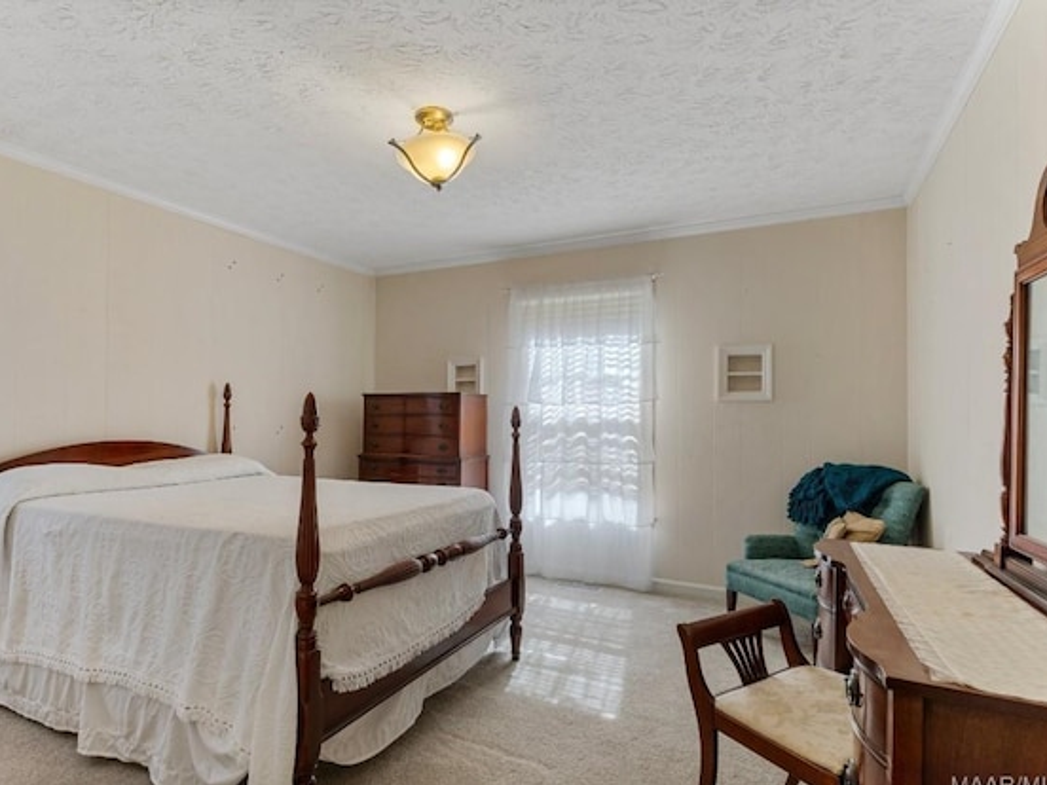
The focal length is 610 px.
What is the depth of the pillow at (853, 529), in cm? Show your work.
Opposite edges: (827, 524), (885, 529)
Physical size ≈ 29.4 cm
Size in the image = √((885 − 827)² + (529 − 524)²) = 58 px
Distance from the camera = focal length × physical size ÷ size in the image = 610 × 29.4 ÷ 58 = 309.2 cm
